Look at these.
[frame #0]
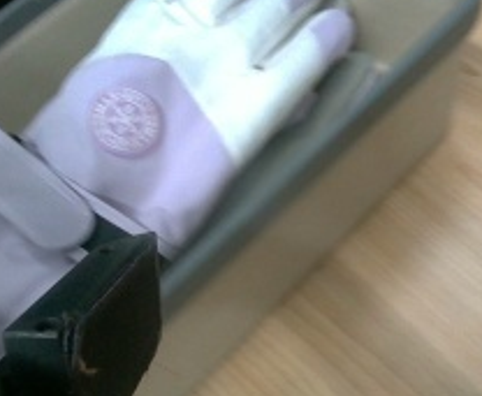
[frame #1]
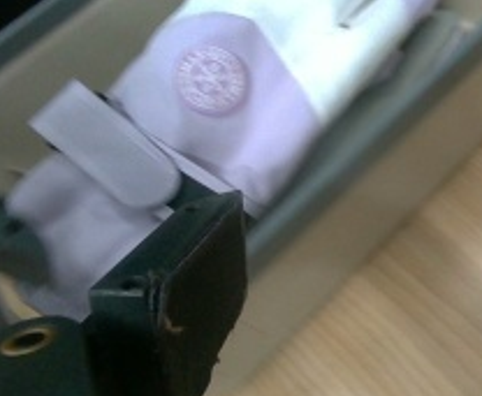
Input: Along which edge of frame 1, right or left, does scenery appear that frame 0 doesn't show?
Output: left
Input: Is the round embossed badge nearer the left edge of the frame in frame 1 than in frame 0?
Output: no
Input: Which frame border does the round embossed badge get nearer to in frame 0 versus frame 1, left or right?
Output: left
